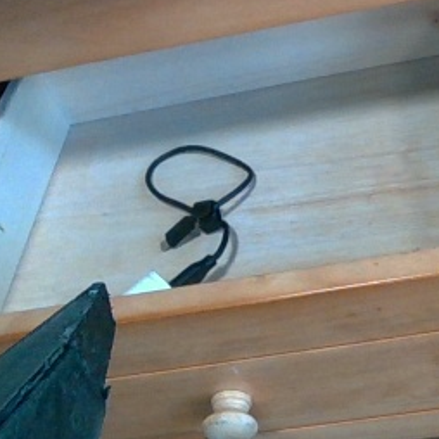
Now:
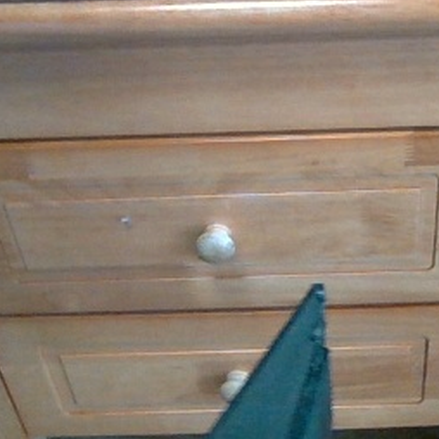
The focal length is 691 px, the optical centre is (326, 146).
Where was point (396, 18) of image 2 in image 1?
out of view
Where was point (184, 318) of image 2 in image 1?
hidden
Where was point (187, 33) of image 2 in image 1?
out of view
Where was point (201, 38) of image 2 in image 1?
out of view
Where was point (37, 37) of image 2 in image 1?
out of view
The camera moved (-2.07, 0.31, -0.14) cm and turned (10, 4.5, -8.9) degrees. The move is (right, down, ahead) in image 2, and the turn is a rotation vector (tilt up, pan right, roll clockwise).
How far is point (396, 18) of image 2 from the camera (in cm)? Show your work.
Same point in image 1: out of view, so can't triangulate
Depth ≈ 37.5 cm
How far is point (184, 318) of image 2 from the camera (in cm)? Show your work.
Same point in image 1: hidden, so can't triangulate
Depth ≈ 51.9 cm
